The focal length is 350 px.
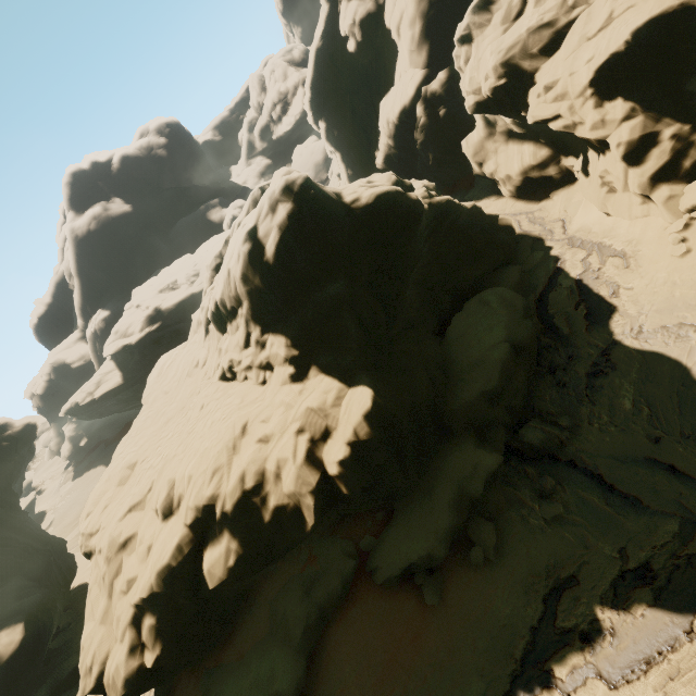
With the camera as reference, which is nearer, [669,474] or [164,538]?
[669,474]

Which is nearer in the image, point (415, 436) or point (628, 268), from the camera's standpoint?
point (415, 436)

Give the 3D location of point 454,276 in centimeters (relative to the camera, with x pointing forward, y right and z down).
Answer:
(1823, 556, -373)

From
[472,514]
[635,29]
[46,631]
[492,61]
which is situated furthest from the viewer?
[46,631]

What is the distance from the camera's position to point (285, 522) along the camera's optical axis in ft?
33.3

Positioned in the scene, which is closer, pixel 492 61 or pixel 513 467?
pixel 513 467

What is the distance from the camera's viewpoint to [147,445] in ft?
58.2

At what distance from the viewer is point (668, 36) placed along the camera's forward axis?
12625mm

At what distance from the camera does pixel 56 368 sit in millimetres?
69562

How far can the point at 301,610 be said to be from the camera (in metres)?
11.2

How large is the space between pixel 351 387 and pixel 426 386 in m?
2.99

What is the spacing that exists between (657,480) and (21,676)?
1484 inches

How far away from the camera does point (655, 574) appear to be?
304 inches

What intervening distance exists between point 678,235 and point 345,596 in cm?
1695

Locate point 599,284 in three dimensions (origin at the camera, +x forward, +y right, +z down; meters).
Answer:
(14.58, 10.55, -2.67)

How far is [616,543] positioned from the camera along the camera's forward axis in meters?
8.52

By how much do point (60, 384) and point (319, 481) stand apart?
90498 mm

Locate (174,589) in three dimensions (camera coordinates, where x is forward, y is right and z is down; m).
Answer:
(11.74, -5.85, 8.16)

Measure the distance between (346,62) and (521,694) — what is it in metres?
45.6

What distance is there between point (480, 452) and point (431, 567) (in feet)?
12.3

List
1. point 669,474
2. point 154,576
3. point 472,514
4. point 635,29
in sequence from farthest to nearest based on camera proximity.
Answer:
1. point 635,29
2. point 154,576
3. point 472,514
4. point 669,474

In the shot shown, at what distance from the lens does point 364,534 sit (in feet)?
38.4

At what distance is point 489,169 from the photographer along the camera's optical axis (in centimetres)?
2520
